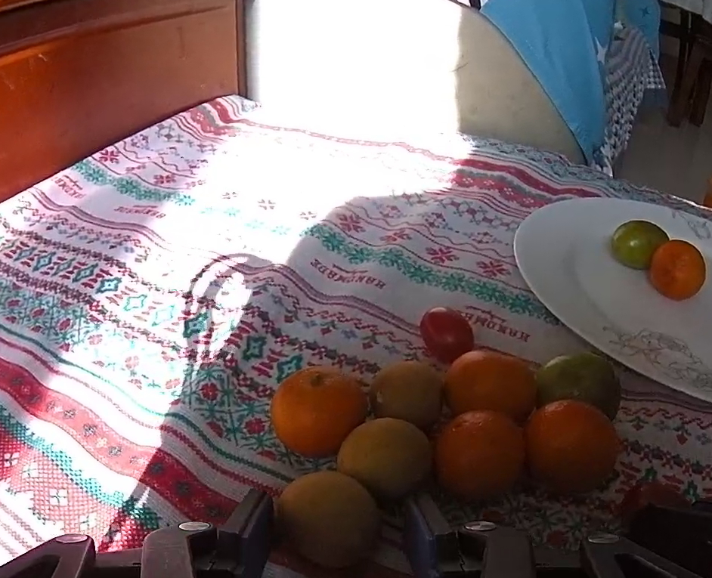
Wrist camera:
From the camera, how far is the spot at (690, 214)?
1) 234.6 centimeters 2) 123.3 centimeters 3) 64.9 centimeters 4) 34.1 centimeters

4)

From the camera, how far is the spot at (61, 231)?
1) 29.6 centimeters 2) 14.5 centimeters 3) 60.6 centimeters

1)

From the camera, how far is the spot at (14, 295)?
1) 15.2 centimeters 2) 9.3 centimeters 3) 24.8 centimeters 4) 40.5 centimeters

3)

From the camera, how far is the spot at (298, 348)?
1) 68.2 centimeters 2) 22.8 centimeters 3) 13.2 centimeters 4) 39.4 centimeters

2)

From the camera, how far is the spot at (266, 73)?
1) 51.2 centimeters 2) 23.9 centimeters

1)

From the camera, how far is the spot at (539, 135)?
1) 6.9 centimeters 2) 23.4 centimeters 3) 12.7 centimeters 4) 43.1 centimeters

4)

